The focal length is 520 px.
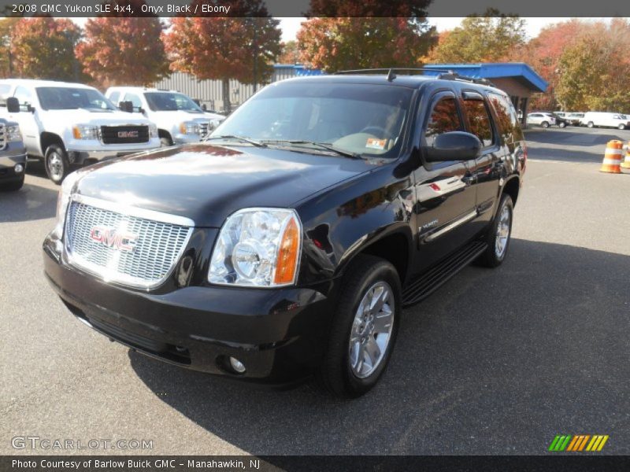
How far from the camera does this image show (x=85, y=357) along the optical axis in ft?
11.4

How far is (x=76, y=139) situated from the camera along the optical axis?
30.6ft

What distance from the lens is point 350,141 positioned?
3.61 meters

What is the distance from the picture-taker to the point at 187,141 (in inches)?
486

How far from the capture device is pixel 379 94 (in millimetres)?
3850

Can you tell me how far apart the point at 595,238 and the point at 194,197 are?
6.45 metres

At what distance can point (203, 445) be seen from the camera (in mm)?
2664

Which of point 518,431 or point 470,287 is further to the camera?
point 470,287

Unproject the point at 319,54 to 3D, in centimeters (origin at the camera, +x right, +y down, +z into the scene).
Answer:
(16, -673, 1933)

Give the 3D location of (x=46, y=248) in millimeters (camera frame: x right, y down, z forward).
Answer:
(-1638, 79, 3174)

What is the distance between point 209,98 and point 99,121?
31690 mm

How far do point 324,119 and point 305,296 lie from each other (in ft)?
5.78

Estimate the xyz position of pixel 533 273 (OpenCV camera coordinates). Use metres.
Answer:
(2.35, 0.40, 5.60)

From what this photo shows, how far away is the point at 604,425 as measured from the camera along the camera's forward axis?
2938mm

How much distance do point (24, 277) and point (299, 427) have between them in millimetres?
3396

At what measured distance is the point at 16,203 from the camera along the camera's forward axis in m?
8.09

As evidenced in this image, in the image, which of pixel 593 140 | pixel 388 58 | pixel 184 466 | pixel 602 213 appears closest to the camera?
pixel 184 466

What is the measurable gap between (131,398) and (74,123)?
7.72 meters

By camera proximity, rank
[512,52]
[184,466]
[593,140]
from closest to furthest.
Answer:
[184,466]
[593,140]
[512,52]

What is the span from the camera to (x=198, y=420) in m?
2.86

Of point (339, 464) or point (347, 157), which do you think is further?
point (347, 157)

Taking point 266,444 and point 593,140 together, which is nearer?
point 266,444

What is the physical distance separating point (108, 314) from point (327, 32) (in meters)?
18.6
